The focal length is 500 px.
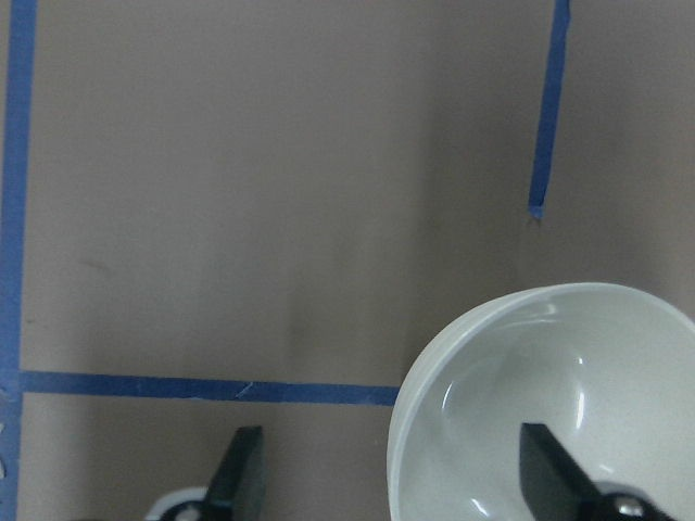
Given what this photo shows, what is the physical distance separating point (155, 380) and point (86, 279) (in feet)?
0.198

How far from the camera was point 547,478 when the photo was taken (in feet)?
0.418

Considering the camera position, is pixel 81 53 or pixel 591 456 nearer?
pixel 81 53

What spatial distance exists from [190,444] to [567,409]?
0.206 metres

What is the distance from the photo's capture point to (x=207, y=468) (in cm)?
26.3

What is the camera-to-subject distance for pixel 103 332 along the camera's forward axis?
248 mm

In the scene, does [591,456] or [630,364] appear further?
[591,456]

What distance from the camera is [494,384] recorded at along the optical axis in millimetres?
277

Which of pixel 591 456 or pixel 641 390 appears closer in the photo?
pixel 641 390

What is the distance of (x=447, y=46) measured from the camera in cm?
26.4

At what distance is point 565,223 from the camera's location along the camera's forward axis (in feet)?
0.924

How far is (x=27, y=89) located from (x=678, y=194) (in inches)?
13.74

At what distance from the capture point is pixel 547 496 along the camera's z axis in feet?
0.420

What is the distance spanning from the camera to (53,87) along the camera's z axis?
23.7 cm

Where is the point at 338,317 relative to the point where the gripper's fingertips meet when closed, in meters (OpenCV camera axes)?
(-0.019, -0.028, 0.105)

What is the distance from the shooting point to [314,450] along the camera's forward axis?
0.271m

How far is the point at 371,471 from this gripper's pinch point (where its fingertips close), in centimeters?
13.1

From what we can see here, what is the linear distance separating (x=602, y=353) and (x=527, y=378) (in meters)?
0.042

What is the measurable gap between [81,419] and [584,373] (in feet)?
0.866

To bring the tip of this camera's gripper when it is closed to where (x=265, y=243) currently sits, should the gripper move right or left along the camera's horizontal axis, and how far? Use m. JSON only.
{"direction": "left", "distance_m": 0.056}

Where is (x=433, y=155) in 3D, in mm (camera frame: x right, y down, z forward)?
(43, -55, 267)

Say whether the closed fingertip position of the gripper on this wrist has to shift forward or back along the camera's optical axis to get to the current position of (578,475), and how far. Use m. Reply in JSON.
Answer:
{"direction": "back", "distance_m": 0.042}

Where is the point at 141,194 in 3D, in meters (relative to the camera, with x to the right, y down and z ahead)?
(-0.103, -0.032, 0.247)

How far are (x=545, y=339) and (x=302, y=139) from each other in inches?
6.67

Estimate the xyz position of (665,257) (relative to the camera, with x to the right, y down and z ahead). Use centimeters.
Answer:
(18.4, -0.1, 29.4)
